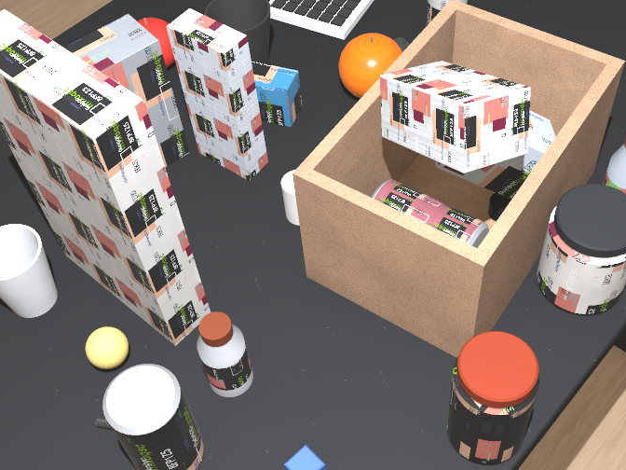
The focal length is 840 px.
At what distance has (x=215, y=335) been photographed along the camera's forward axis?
76.9cm

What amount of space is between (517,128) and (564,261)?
0.468 ft

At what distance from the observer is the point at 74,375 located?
86.9 centimetres

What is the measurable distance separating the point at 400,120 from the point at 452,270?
6.58 inches

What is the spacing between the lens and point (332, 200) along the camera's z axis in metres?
0.78

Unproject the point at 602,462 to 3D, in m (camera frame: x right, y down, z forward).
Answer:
(0.557, 0.437, 1.614)

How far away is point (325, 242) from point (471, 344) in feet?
0.65

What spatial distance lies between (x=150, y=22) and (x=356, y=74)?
11.27 inches

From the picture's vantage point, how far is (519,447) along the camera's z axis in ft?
2.55

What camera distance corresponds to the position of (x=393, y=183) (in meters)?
0.91

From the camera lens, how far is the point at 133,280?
2.703 ft

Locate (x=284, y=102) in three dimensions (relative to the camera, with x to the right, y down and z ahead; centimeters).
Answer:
(-3.5, -16.2, 103.0)

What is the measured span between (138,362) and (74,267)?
15.3 centimetres

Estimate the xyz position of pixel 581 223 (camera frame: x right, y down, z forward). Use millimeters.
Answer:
(256, -11, 799)

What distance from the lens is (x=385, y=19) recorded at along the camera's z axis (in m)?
1.18

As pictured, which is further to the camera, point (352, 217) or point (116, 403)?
point (352, 217)

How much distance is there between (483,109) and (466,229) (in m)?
0.16

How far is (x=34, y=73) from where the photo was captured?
684 mm

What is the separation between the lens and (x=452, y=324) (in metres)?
0.81
